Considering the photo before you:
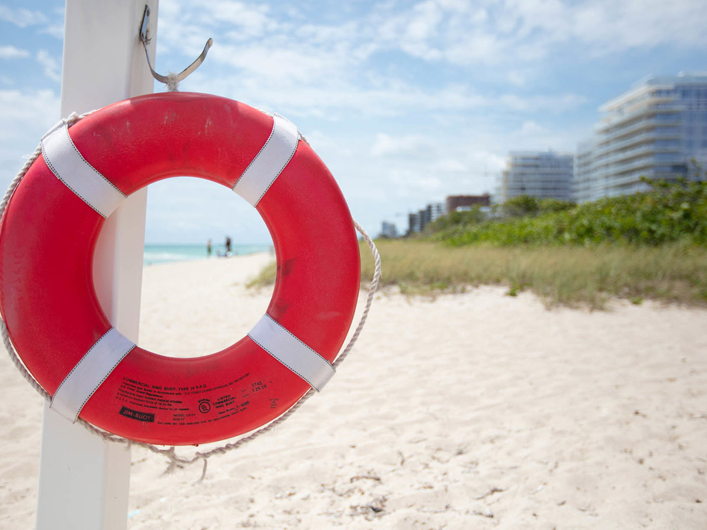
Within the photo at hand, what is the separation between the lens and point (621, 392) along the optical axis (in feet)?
8.45

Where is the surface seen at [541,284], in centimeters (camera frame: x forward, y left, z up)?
(515, -214, -23)

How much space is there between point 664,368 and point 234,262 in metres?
12.6

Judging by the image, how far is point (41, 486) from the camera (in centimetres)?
105

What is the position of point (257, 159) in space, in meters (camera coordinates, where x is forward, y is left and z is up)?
(1.08, 0.24, 0.26)

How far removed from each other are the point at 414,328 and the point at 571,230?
5.67m

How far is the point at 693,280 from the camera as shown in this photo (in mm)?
5199

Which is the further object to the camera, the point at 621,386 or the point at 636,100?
the point at 636,100

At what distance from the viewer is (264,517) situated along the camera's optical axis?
4.68 ft

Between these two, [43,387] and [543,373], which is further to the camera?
[543,373]

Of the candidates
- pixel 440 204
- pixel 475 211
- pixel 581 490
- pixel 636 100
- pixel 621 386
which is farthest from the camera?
pixel 440 204

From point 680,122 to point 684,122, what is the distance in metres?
0.70

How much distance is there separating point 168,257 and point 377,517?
30.3m

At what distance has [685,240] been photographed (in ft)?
21.5

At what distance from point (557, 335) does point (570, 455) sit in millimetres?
2150

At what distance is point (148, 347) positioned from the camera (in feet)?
11.7

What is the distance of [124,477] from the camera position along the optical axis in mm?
1133

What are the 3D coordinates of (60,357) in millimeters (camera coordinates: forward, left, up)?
(948, 651, -206)

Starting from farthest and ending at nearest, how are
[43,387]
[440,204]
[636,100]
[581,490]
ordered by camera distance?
[440,204] → [636,100] → [581,490] → [43,387]

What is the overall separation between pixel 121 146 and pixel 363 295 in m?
4.88

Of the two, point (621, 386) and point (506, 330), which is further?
point (506, 330)

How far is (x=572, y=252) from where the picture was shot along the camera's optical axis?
676 centimetres

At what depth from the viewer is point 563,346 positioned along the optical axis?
11.5ft
